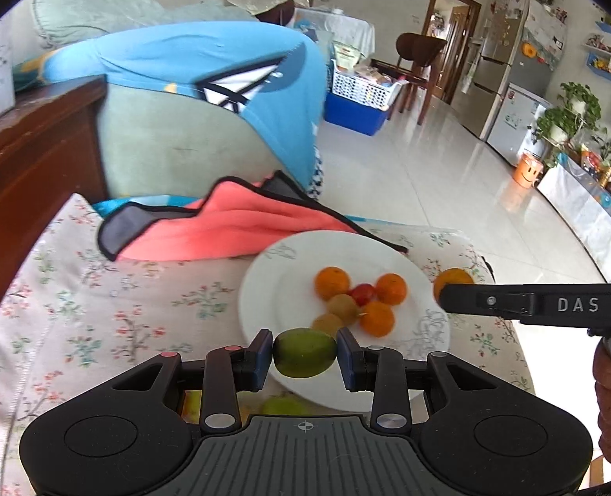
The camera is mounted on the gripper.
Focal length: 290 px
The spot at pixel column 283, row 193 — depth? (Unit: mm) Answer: Approximately 372 millimetres.
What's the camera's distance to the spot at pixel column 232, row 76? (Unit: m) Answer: Approximately 0.287 metres.
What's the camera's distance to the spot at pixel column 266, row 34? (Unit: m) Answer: Approximately 0.264 metres.
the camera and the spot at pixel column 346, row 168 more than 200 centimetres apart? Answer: No.
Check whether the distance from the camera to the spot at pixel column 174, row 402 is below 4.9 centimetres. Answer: No.
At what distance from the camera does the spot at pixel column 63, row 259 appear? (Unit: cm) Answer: Approximately 23.8 centimetres.
